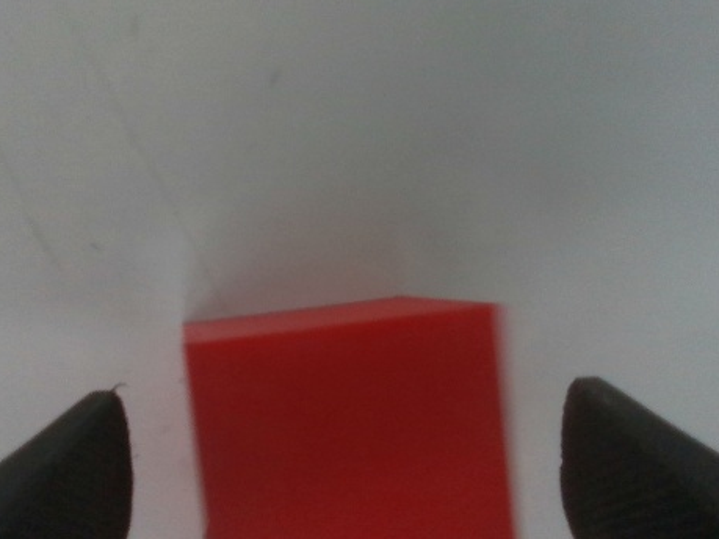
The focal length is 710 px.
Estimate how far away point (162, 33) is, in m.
0.158
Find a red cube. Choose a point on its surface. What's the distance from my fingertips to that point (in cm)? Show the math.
Where the fingertips would meet: pixel (344, 442), depth ≈ 11.9 cm
Red cube: pixel (353, 422), depth ≈ 11.9 cm
Ahead = object depth − fingertip depth = 11.9 − 11.9 = 0.0 cm
Right of the fingertips ≈ 0.1 cm
Down from the fingertips ≈ -0.4 cm
Total distance = √(ahead² + right² + down²) = √(0.0² + 0.1² + (-0.4)²) = 0.4 cm
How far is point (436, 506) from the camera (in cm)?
12.2
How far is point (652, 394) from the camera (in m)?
0.177
